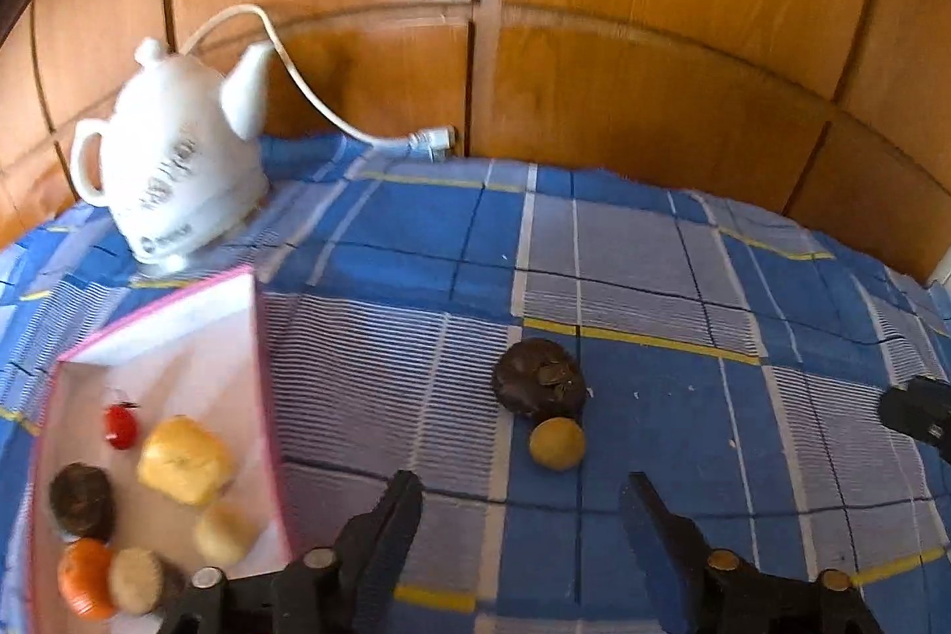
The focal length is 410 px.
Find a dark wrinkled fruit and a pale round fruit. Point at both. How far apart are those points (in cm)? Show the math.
Dark wrinkled fruit: at (539, 382), depth: about 18.7 cm
Pale round fruit: at (557, 442), depth: about 17.3 cm
Offset in the image plane: about 2.6 cm
Depth offset = 18.7 - 17.3 = 1.4 cm
Straight-line distance = sqrt(offset in the image plane^2 + depth offset^2) = sqrt(2.6^2 + 1.4^2) = 3.0 cm
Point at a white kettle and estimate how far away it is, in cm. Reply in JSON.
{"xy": [212, 122], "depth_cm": 19.0}
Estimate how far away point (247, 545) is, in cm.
12.6
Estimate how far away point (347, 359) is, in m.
0.20
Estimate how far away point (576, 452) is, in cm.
17.6
